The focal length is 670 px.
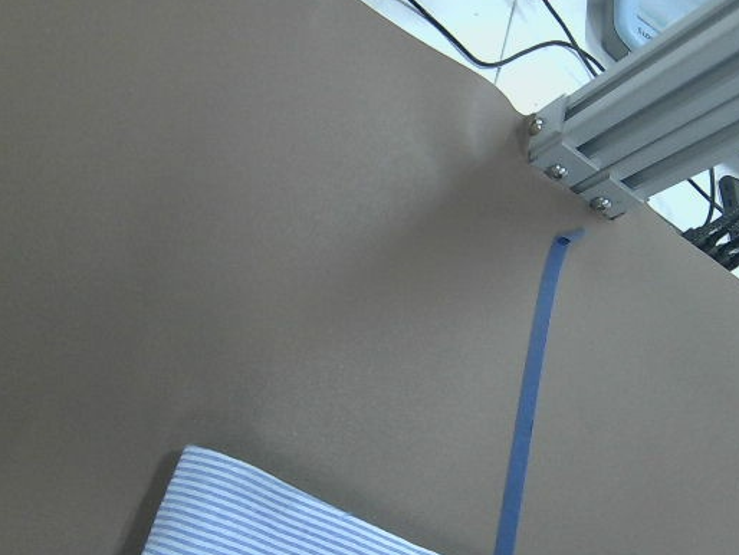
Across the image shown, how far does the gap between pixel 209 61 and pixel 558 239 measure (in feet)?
0.623

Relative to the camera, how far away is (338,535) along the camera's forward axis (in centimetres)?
23.0

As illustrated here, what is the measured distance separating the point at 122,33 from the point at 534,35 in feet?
1.187

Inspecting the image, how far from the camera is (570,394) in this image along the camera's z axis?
31.5 cm

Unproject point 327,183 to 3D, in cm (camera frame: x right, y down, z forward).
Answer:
(-1.8, -3.9, 27.9)

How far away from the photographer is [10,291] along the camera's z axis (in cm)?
20.1

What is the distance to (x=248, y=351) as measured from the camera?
236 mm

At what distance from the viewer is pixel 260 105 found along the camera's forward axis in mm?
274

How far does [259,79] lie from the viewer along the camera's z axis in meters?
0.277

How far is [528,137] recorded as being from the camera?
358 millimetres

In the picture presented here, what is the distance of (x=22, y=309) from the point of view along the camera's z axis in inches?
7.90

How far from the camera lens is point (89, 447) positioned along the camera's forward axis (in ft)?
0.650

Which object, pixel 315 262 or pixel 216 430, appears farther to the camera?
pixel 315 262

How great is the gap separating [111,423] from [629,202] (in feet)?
0.914

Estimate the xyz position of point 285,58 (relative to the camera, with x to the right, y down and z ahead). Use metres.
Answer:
(-0.036, -0.093, 0.289)

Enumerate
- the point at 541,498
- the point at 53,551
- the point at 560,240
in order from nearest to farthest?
1. the point at 53,551
2. the point at 541,498
3. the point at 560,240

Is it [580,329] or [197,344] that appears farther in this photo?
[580,329]

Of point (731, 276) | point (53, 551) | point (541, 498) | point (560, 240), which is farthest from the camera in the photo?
point (731, 276)

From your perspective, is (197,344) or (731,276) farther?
(731,276)

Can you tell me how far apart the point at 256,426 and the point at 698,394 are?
0.259 m

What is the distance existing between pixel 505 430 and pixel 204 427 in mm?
133

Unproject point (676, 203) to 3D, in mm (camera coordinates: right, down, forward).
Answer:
(256, -62, 573)

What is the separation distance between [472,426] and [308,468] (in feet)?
0.257
